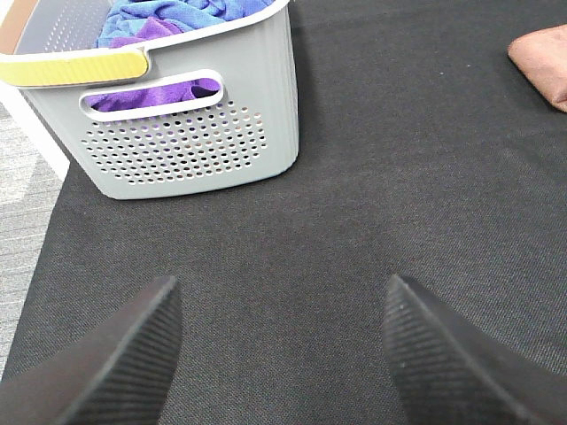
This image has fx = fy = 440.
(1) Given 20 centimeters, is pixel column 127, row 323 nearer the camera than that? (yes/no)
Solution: Yes
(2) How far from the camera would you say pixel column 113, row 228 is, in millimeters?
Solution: 462 millimeters
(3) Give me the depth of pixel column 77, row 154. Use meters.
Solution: 0.418 meters
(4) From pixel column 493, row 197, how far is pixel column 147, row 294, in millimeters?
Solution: 403 millimeters
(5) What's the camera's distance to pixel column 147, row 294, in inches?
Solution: 4.1 inches
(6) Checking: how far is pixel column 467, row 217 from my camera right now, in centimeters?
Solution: 41.7 centimeters
